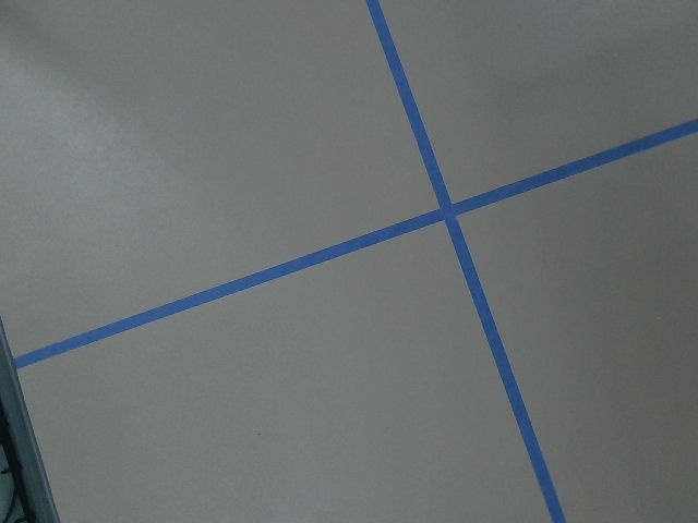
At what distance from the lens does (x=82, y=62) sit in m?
0.45

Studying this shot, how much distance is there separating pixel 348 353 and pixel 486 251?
0.14m

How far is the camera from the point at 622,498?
0.39 metres

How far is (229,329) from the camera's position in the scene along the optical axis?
42.9cm

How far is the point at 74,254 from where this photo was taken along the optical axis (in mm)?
445

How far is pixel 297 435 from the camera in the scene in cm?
42.0

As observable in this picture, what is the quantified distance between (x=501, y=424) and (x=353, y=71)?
12.41 inches

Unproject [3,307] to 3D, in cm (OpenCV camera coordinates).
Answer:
(-30.7, 3.9, 44.9)

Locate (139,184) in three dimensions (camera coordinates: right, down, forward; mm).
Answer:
(-183, -69, 442)

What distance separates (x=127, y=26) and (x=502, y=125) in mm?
339

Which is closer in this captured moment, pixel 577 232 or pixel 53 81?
pixel 577 232

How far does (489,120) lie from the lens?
0.42 meters

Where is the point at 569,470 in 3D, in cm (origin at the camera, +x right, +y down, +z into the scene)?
(17.4, 16.3, 39.9)

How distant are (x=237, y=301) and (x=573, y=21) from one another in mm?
361

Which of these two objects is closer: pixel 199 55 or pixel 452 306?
pixel 452 306

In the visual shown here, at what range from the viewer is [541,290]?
40.7 centimetres

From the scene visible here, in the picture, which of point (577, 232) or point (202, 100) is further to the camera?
point (202, 100)

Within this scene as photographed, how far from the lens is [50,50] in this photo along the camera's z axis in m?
0.46

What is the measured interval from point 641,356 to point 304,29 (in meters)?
0.39

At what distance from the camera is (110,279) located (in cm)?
44.1

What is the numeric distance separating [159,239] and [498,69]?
320 mm
